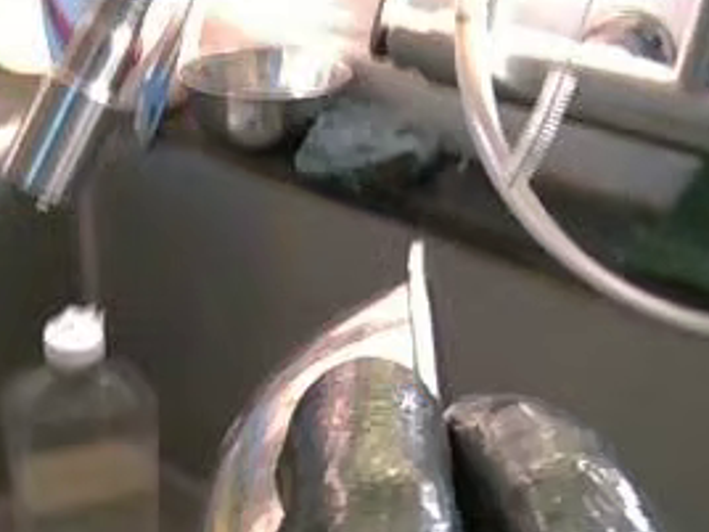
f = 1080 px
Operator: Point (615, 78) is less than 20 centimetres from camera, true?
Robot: No.
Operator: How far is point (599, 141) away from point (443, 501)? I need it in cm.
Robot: 42.2 centimetres.
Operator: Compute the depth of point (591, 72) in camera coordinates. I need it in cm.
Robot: 42.9 centimetres.
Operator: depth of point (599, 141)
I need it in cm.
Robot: 47.4 centimetres.
